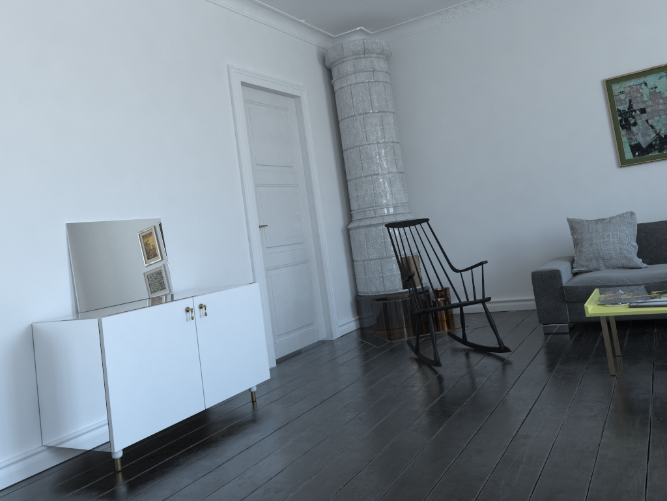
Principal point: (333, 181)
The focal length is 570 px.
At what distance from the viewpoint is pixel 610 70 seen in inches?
206

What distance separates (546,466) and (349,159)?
4.00m

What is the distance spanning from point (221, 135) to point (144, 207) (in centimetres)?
101

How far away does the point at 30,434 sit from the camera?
2.88 metres

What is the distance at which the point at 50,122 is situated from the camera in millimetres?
3258

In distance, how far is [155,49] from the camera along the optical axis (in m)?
4.06

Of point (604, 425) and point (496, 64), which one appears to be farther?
point (496, 64)

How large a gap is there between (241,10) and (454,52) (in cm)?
226

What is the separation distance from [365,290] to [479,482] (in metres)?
3.60

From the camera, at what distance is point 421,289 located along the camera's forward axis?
5.66m

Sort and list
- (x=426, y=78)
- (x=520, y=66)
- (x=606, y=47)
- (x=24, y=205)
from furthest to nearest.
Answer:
(x=426, y=78), (x=520, y=66), (x=606, y=47), (x=24, y=205)

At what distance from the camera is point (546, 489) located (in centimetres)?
198

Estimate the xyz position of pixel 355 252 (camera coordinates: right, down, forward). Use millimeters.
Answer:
(221, 710, 5820)

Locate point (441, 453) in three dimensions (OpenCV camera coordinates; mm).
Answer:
(456, 1138, 2411)

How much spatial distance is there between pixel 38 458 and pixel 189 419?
84 centimetres

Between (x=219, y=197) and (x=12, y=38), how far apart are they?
5.81 ft

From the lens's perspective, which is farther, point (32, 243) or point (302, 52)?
point (302, 52)

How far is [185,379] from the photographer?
307 centimetres

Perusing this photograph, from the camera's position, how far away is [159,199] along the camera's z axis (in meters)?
3.87

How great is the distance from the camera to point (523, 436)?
2.47 m

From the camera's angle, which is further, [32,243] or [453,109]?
[453,109]

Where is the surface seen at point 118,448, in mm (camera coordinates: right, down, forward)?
(-994, 1232, 2656)

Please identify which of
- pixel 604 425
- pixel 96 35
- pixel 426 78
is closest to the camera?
pixel 604 425
